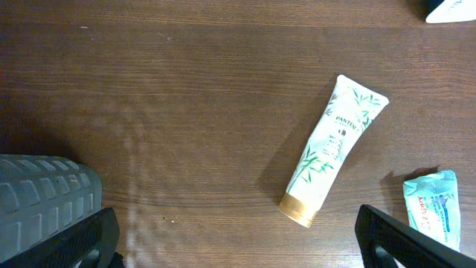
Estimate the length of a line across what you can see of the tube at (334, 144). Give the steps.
Physical span ≈ 21.2 cm
Endpoints: (295, 220), (364, 87)
Span in the image = √((364 - 295)² + (220 - 87)²) = 150 px
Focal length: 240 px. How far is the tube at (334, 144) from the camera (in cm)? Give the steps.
Distance from the camera = focal length × physical span / span in the image = 240 × 21.2 / 150 = 33.9 cm
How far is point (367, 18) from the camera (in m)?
0.36
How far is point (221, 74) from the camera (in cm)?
35.8
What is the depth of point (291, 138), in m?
0.35
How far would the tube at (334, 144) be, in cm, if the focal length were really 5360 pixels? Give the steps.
Distance from the camera = focal length × physical span / span in the image = 5360 × 21.2 / 150 = 757.5 cm
